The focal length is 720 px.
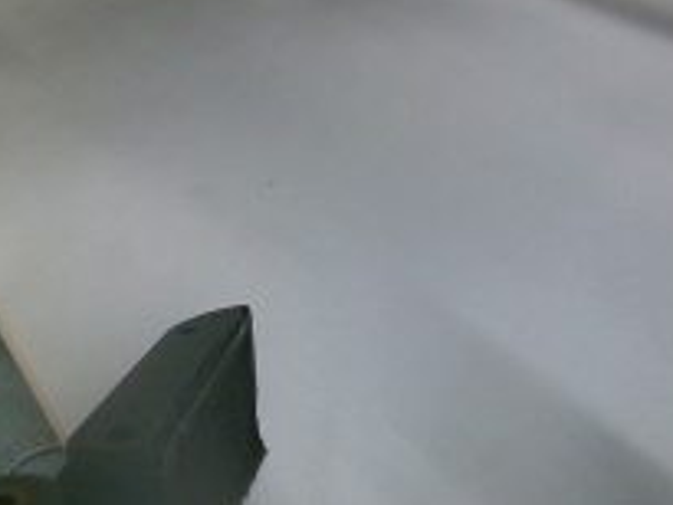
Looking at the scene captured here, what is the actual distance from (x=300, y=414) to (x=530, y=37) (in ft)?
0.40

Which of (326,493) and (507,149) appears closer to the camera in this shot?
(326,493)

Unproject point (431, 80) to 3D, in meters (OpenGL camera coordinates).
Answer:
(0.027, 0.048, -0.200)

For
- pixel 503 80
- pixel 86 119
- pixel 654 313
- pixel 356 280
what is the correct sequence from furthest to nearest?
pixel 86 119 > pixel 503 80 > pixel 356 280 > pixel 654 313

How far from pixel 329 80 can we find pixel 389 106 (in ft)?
0.08

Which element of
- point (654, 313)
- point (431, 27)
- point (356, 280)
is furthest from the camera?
point (431, 27)

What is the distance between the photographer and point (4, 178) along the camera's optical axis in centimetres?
23.6

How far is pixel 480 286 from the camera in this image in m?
0.16

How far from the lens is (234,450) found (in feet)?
0.30

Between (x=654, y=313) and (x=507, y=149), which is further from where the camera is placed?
(x=507, y=149)

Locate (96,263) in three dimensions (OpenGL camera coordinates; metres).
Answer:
(-0.064, -0.004, -0.202)

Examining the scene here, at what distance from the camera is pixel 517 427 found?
0.14 m

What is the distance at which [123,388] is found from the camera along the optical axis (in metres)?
0.08

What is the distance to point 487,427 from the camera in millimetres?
139

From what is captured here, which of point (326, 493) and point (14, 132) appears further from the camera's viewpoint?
point (14, 132)

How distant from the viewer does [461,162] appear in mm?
180

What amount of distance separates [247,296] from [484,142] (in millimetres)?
71

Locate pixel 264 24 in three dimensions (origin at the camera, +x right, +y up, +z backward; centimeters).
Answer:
(-2.2, 7.3, -23.9)

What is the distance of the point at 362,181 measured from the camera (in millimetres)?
187

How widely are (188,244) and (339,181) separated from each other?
0.04 metres

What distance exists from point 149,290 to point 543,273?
0.10 meters

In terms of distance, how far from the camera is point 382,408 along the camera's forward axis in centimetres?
14.9

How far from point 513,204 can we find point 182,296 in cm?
8.6
